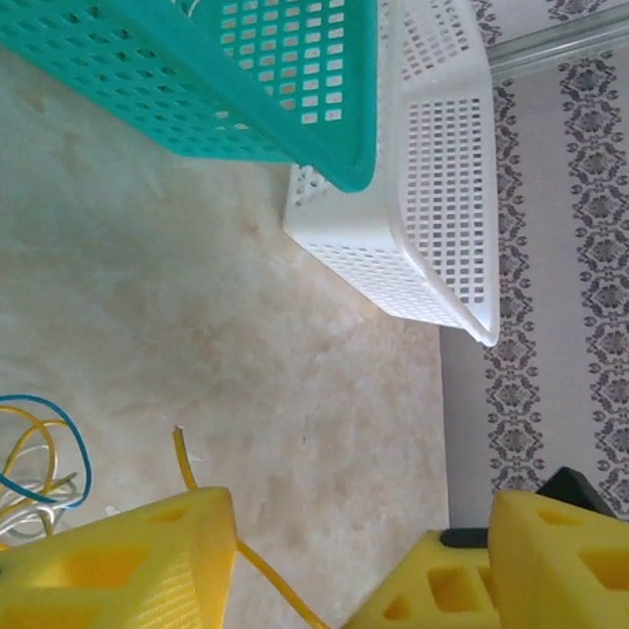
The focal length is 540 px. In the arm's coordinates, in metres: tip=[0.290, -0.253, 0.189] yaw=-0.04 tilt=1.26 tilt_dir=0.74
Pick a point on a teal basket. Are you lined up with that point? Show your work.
Teal basket: pixel (243, 92)
Spot straight below the gripper: left of the picture
Error right in the picture ≈ 0.038 m
Error up in the picture ≈ 0.136 m
Picture right, in the arm's axes = (cos(yaw), sin(yaw)) = (cos(-0.04), sin(-0.04)) = (0.999, -0.040)
Picture up, in the arm's axes = (-sin(yaw), cos(yaw)) = (0.040, 0.999)
Move = error right × picture right + error up × picture up = 0.038 × (0.999, -0.040) + 0.136 × (0.040, 0.999) = (0.043, 0.134) m
New position = tip + move = (0.290, -0.253) + (0.043, 0.134) = (0.333, -0.119) m
Length of the move = √(0.043² + 0.134²) = 0.141 m
Lined up (within 0.02 m)? 0.141 ≥ 0.02, so no
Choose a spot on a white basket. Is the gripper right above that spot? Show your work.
White basket: pixel (364, 241)
Spot straight below the gripper: left of the picture
Error right in the picture ≈ 0.199 m
Error up in the picture ≈ 0.149 m
Picture right, in the arm's axes = (cos(yaw), sin(yaw)) = (cos(-0.04), sin(-0.04)) = (0.999, -0.040)
Picture up, in the arm's axes = (-sin(yaw), cos(yaw)) = (0.040, 0.999)
Move = error right × picture right + error up × picture up = 0.199 × (0.999, -0.040) + 0.149 × (0.040, 0.999) = (0.205, 0.141) m
New position = tip + move = (0.290, -0.253) + (0.205, 0.141) = (0.495, -0.112) m
Length of the move = √(0.205² + 0.141²) = 0.249 m
Lined up (within 0.02 m)? 0.249 ≥ 0.02, so no
